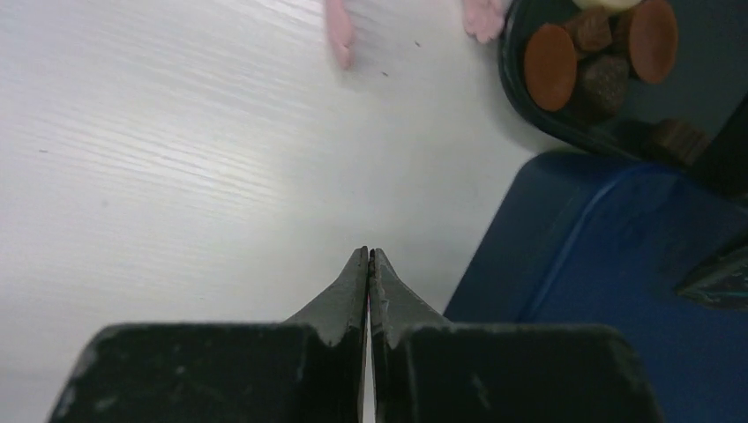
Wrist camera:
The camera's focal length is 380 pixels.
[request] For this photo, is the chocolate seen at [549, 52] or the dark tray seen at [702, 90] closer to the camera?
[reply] chocolate
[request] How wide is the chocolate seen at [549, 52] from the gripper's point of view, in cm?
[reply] 2.5
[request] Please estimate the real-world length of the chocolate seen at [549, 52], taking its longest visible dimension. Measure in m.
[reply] 0.038
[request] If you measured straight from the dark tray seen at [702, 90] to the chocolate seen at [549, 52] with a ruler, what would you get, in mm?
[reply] 103
